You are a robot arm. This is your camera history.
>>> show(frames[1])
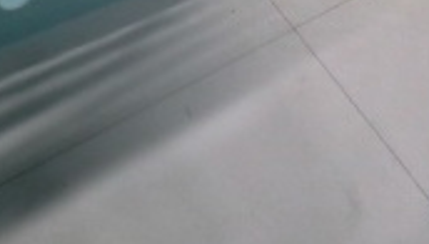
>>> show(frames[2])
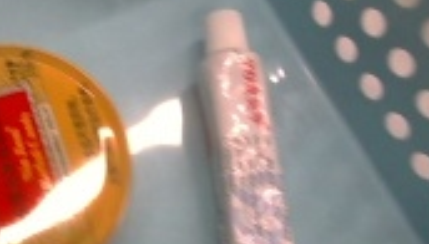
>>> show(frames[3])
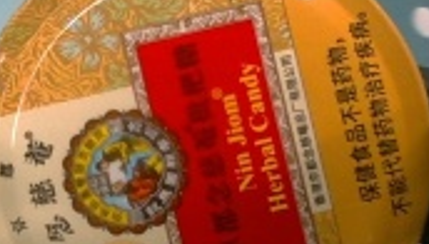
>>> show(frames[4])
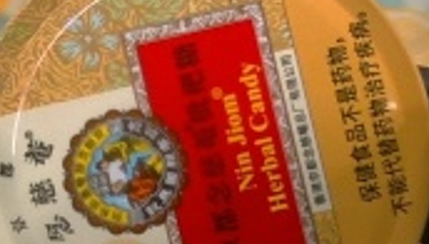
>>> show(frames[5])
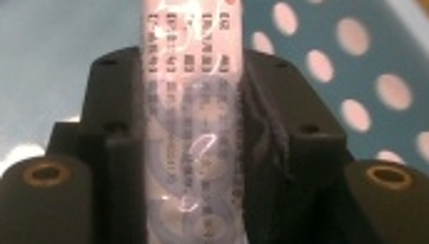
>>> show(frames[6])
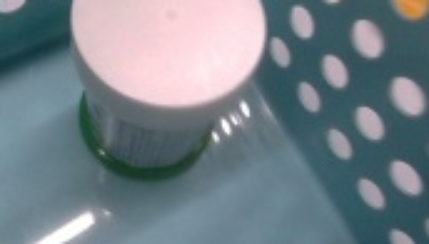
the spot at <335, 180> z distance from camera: 16 cm.
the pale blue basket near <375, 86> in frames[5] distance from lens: 13 cm.
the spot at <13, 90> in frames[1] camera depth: 13 cm.
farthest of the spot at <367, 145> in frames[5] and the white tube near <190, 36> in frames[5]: The spot at <367, 145> in frames[5].
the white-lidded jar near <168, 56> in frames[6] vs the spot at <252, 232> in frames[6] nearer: The white-lidded jar near <168, 56> in frames[6].
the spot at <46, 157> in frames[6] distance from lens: 15 cm.
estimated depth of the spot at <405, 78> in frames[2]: 17 cm.
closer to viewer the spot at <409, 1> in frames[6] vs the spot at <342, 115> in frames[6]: The spot at <409, 1> in frames[6].
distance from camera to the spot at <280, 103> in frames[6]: 16 cm.
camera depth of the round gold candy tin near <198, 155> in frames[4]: 7 cm.
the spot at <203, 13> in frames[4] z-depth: 8 cm.
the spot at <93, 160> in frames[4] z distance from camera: 7 cm.
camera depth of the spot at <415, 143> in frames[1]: 15 cm.
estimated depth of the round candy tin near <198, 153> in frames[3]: 7 cm.
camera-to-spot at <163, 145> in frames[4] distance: 7 cm.
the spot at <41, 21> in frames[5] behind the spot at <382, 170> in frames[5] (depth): 10 cm.
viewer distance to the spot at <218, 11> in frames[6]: 11 cm.
